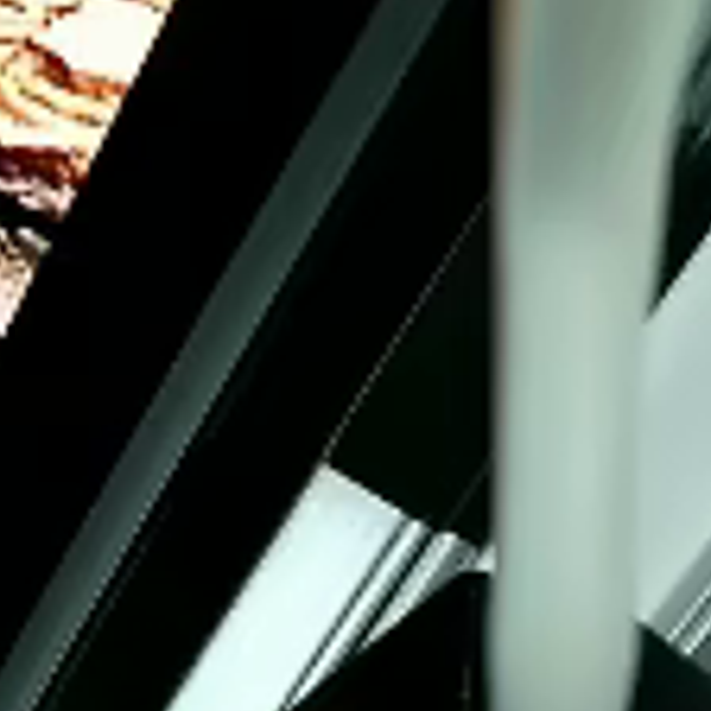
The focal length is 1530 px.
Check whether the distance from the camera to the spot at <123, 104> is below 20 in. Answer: yes
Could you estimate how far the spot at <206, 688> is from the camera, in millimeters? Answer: 379 mm
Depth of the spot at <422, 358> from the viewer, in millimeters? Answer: 321 mm
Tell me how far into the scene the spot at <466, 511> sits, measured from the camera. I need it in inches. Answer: 13.0 in
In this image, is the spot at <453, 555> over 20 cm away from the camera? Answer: yes
